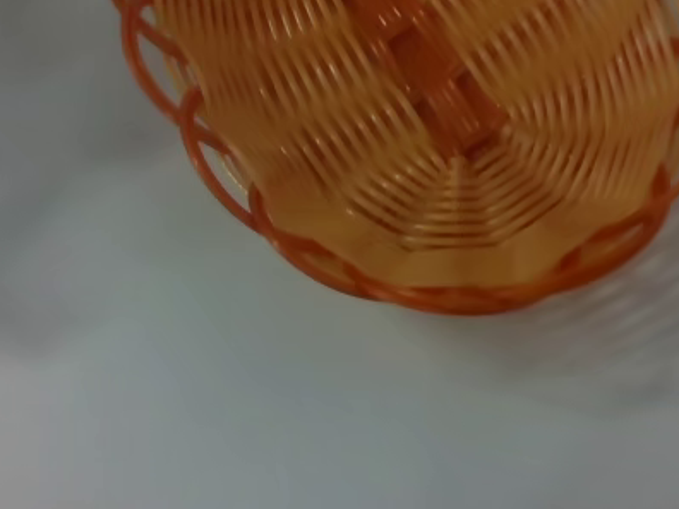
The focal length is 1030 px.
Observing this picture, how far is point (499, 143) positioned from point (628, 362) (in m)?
0.061

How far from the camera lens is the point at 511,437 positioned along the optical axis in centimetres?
23.3

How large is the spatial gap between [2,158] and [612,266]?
0.576ft

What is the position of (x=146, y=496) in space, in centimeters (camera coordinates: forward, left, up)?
(24.8, 4.5, -5.7)

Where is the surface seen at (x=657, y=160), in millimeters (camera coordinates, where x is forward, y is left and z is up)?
(221, -68, 20)

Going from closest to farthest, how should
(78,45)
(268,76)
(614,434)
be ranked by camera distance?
(614,434)
(268,76)
(78,45)

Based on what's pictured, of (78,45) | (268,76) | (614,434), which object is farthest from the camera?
(78,45)

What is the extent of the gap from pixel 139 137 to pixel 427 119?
81 millimetres

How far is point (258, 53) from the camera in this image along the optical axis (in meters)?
0.269

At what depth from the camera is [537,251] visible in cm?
22.6

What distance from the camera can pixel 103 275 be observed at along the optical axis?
274 millimetres

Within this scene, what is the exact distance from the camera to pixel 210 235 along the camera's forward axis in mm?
271

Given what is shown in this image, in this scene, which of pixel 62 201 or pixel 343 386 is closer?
pixel 343 386

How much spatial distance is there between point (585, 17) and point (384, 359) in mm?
96

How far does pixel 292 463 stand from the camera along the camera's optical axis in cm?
24.3

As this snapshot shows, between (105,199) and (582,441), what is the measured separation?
140mm

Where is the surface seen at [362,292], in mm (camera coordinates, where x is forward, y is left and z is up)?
(215, -5, -8)

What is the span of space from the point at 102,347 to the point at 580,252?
0.405 feet

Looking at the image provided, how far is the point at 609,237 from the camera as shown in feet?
0.698

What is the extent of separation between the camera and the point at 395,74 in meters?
0.267

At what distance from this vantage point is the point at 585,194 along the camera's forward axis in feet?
0.769

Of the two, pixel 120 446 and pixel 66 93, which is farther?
pixel 66 93
